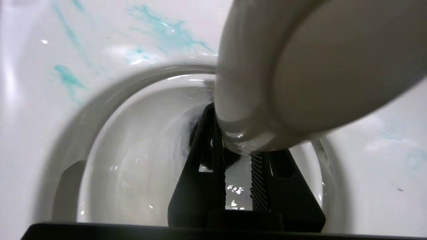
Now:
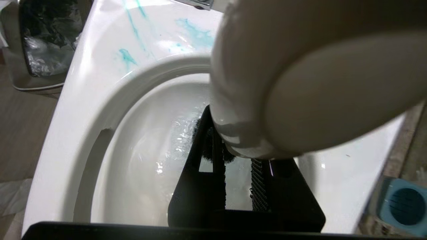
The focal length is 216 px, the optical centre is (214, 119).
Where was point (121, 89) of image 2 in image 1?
[74, 121]
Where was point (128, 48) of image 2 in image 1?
[68, 63]
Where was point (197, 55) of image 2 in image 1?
[170, 62]
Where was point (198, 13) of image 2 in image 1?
out of view
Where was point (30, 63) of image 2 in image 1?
out of view
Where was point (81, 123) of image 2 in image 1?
[30, 173]
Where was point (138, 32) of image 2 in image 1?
[77, 36]
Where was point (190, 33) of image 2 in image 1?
[153, 29]
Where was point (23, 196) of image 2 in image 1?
hidden
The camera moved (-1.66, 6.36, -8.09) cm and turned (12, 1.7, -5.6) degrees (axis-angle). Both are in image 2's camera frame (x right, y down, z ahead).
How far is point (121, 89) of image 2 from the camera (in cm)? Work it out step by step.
Same point in image 1: (74, 121)
Lens distortion: small
With the camera's turn undone = (74, 121) rotated by (-12, -1.7, 5.6) degrees = (60, 153)
Parallax in y = 153 - 89 = 64 px
Pixels from centre = 153 - 119 = 34 px
Depth = (focal length * move down - pixels from centre * move ahead) / parallax = (216 * 6.36 - 34 * (-8.09)) / 64 = (1373.76 - (-275.06)) / 64 = 1648.82 / 64 = 25.8 cm
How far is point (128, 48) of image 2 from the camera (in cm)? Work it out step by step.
Same point in image 1: (68, 63)
Lens distortion: small
With the camera's turn undone = (68, 63) rotated by (-12, -1.7, 5.6) degrees = (68, 95)
Parallax in x = 68 - 128 = -60 px
Pixels from centre = 68 - 214 = -146 px
Depth = (focal length * move right - pixels from centre * move ahead) / parallax = (216 * (-1.66) - (-146) * (-8.09)) / (-60) = (-358.56 - 1181.14) / (-60) = -1539.7 / (-60) = 25.7 cm
